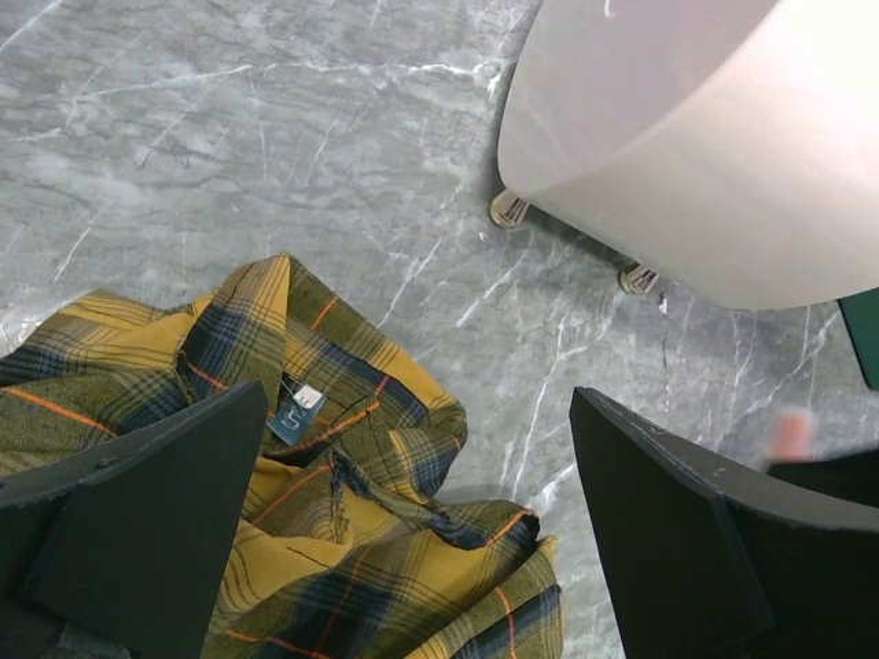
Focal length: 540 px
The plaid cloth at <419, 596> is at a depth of twenty-eight centimetres.
